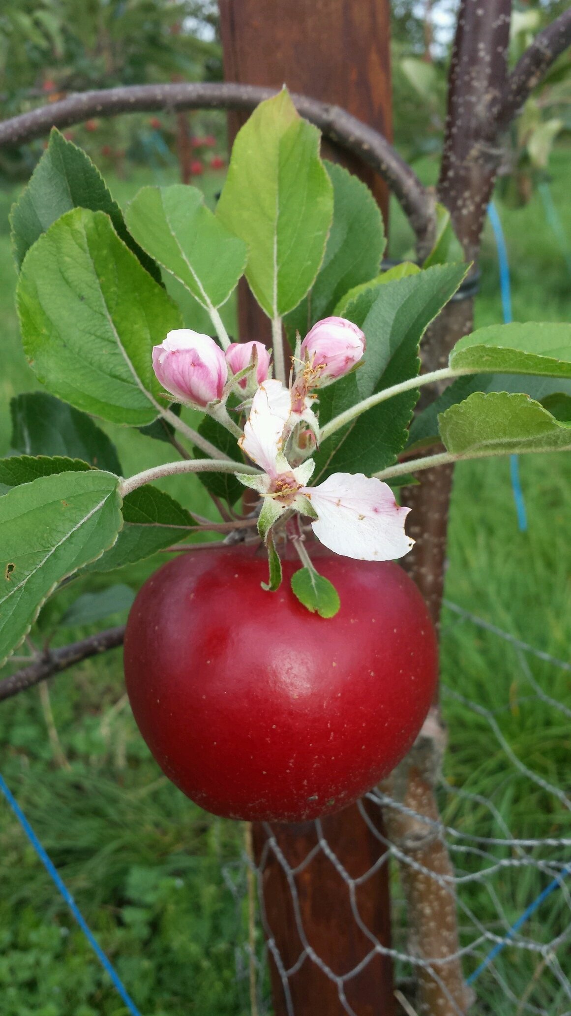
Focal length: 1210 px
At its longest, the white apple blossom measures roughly 1.8 inches.
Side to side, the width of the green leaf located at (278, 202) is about 1.2 inches.
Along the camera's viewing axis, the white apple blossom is 10.7 inches out.
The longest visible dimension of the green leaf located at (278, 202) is 2.3 inches.
